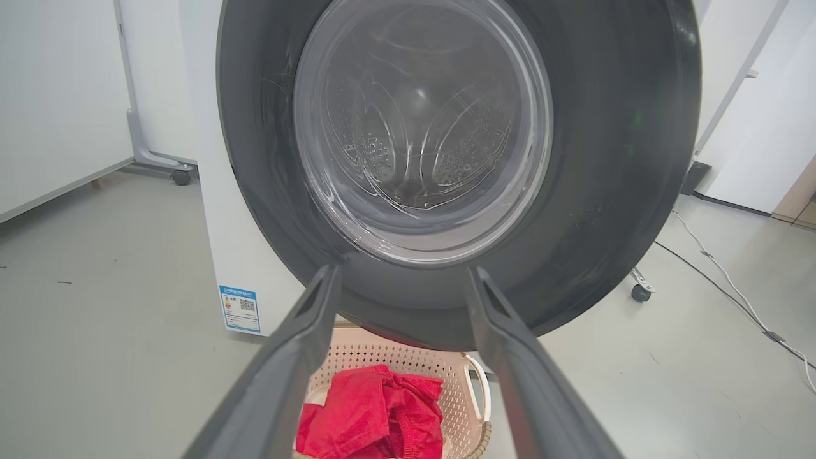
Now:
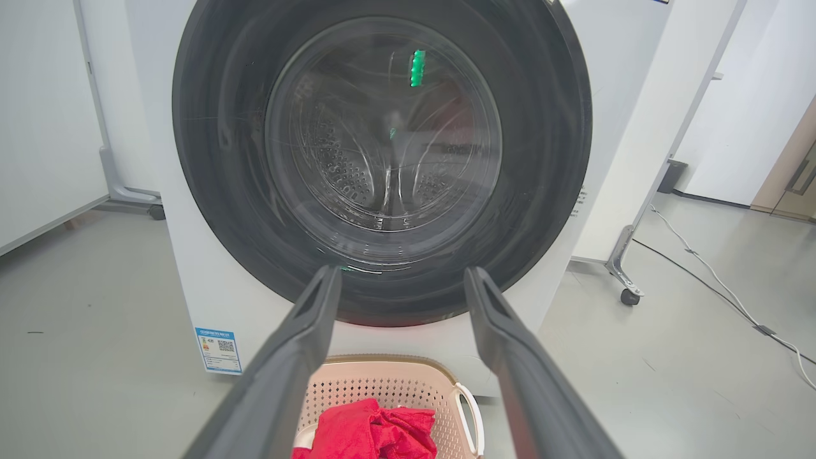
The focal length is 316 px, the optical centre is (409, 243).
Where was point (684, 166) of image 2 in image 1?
[708, 168]
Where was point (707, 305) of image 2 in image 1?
[718, 307]
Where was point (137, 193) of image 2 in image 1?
[161, 157]
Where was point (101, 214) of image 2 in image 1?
[126, 176]
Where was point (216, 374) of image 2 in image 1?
[235, 332]
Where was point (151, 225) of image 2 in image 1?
[174, 190]
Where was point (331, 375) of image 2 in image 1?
[345, 340]
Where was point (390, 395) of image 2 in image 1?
[400, 363]
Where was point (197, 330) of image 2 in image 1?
[221, 288]
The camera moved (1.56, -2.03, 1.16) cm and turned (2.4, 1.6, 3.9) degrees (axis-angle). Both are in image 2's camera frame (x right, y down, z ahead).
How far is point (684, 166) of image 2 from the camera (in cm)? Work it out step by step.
Same point in image 1: (708, 168)
Lens distortion: too large to triangulate
Estimated depth: about 217.3 cm
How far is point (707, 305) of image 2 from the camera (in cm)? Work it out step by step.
Same point in image 1: (718, 307)
Lens distortion: too large to triangulate
Estimated depth: about 103.1 cm
